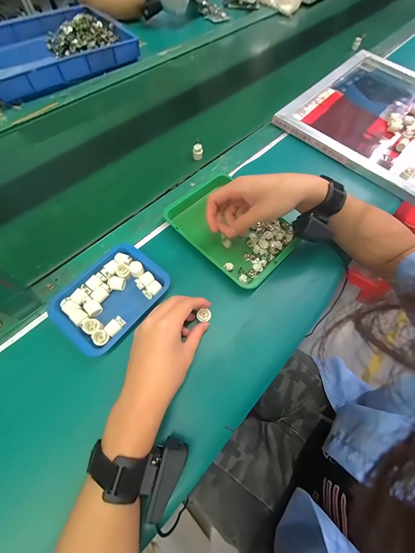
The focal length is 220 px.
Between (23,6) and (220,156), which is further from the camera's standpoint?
(23,6)

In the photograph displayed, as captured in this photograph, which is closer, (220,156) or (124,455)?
(124,455)

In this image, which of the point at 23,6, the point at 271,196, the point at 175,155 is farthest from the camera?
the point at 23,6

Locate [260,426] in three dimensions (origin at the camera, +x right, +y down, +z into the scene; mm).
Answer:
(113, 322, 481)

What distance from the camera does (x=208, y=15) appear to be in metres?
0.768

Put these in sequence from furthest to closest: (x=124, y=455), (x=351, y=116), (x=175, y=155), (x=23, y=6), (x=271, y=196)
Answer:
(x=23, y=6) > (x=351, y=116) > (x=175, y=155) > (x=271, y=196) > (x=124, y=455)

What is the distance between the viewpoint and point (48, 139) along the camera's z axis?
543mm

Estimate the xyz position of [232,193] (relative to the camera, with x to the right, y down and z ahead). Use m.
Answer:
(0.035, -0.116, 0.314)

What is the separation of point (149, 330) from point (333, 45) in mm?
1006

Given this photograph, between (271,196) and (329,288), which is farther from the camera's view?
(329,288)

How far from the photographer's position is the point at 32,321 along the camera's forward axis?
1.111ft

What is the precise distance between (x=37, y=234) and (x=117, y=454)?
376mm

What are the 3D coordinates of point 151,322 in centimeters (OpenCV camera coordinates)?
(-6.6, 5.4, 26.3)

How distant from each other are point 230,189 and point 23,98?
0.602 meters

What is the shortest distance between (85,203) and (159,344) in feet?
1.130

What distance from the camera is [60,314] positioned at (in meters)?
0.320

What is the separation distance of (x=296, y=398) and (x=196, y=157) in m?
0.558

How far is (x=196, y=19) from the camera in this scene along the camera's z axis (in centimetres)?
77.5

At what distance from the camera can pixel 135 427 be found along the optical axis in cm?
23.4

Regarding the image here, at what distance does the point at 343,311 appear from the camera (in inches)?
45.17

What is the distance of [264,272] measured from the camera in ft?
1.204

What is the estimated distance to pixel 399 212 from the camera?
0.769m

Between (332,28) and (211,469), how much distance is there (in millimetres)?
1619
